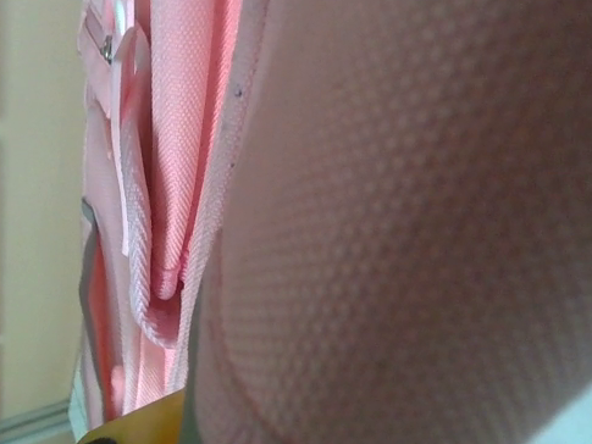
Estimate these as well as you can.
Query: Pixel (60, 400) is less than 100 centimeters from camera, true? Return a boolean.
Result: true
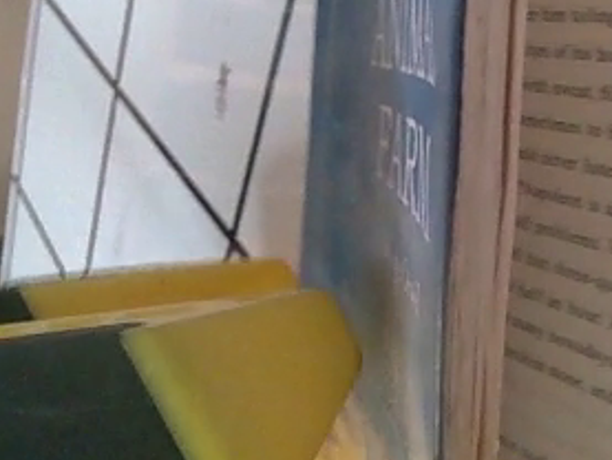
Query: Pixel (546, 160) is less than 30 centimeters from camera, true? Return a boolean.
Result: true
